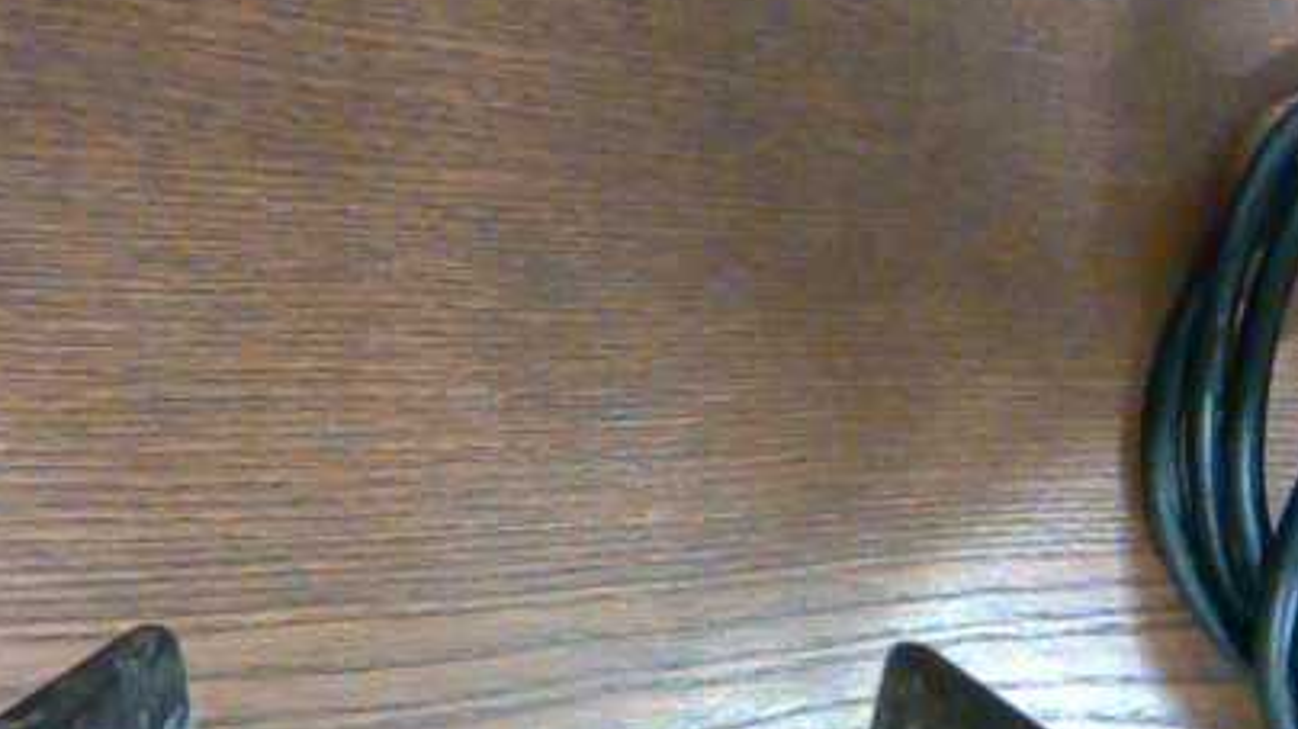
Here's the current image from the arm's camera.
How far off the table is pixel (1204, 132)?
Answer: 0.000m
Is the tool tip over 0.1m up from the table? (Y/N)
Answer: N
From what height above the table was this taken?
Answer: 0.149m
